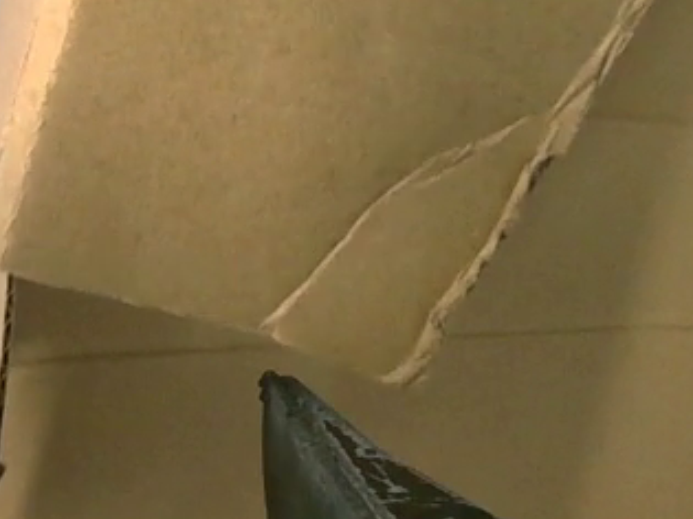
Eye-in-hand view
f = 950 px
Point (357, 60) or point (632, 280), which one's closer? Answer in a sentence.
Looking at point (632, 280) and point (357, 60), the camera sits closer to point (357, 60).
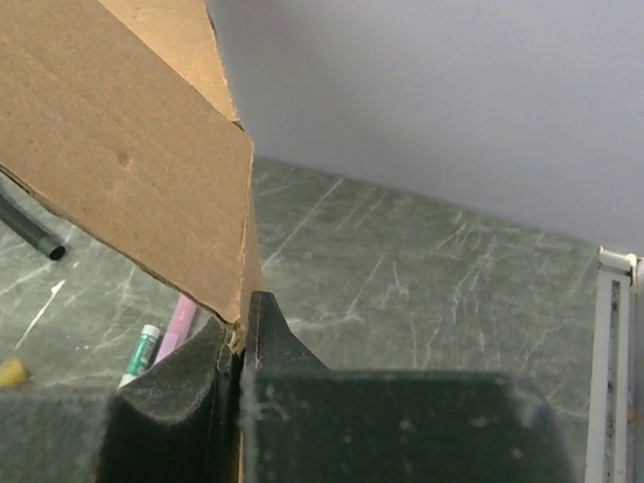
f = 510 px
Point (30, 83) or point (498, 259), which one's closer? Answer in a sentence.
Looking at point (498, 259) and point (30, 83), the camera sits closer to point (30, 83).
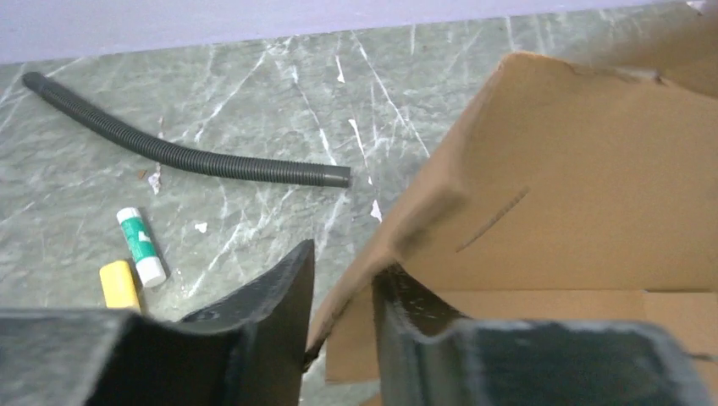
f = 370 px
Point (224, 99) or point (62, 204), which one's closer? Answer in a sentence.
Looking at point (62, 204) and point (224, 99), the camera sits closer to point (62, 204).
